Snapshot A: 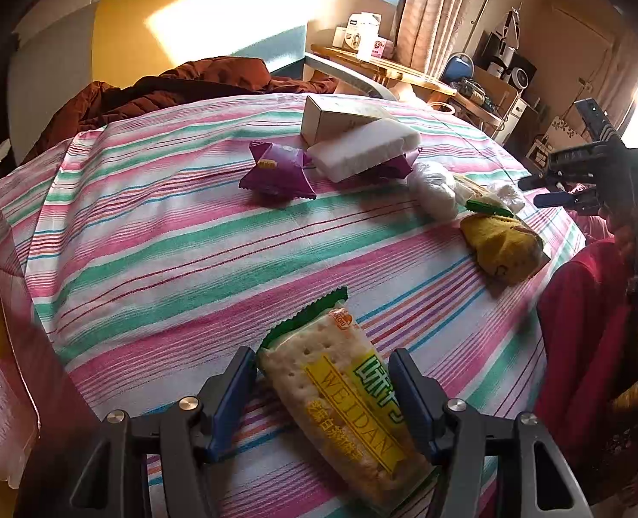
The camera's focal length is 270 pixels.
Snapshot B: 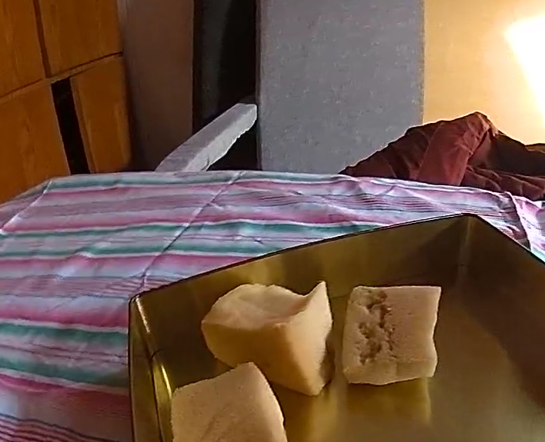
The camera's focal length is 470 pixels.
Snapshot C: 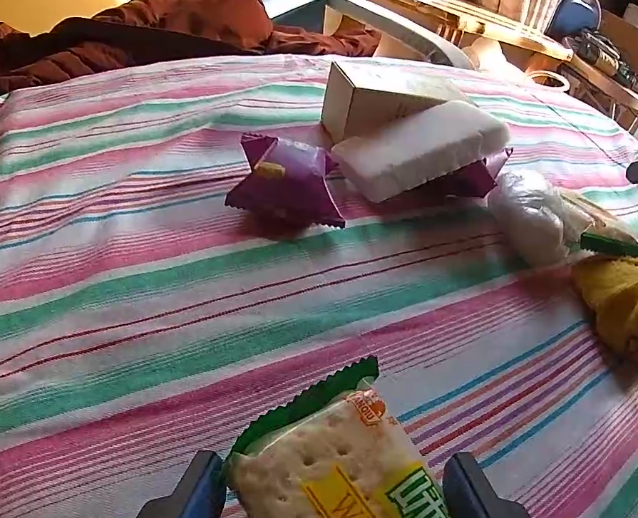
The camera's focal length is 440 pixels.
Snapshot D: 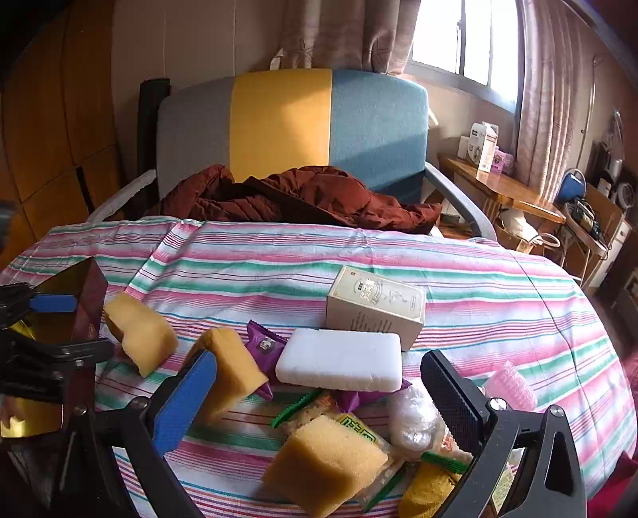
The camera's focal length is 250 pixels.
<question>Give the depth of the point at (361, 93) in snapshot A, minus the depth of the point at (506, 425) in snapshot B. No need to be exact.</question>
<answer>44 cm.</answer>
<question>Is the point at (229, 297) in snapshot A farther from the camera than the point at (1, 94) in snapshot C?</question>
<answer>No.</answer>
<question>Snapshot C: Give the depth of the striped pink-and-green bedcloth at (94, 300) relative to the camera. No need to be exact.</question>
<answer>16 cm.</answer>
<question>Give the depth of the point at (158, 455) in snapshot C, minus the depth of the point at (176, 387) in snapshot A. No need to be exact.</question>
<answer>2 cm.</answer>
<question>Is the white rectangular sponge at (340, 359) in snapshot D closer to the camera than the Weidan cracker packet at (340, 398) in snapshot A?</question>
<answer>No.</answer>
